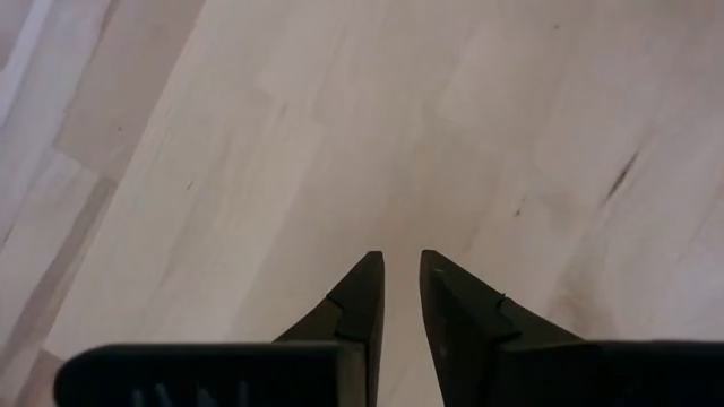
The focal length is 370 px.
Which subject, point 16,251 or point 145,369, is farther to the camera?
point 16,251

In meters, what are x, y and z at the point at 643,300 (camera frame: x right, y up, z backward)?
(0.139, -0.046, -0.182)

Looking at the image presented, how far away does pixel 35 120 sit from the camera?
0.213 metres

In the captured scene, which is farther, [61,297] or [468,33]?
[61,297]

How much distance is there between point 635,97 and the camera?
182 millimetres

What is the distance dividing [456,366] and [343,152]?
139mm

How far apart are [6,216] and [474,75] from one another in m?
0.280

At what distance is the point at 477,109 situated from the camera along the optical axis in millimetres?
190

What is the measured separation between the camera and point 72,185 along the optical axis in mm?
211

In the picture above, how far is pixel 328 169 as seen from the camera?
19.7 cm

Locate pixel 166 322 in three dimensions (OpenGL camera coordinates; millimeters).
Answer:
(-112, -65, -205)

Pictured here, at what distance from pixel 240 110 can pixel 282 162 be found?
3.8 cm

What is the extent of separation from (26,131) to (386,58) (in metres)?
0.214

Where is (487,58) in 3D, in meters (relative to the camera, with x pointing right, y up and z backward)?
(0.063, 0.078, -0.189)

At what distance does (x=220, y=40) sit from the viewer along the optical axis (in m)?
0.202

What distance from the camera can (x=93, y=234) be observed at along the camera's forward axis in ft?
0.687

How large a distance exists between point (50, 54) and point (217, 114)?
10.9 centimetres

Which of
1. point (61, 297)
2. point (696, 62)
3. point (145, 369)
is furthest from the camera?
point (61, 297)

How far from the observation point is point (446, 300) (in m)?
0.079

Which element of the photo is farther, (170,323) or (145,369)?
(170,323)

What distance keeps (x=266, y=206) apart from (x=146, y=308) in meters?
0.091

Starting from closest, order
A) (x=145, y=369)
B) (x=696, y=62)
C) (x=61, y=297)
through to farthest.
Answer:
(x=145, y=369) → (x=696, y=62) → (x=61, y=297)

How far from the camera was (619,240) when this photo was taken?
183 millimetres
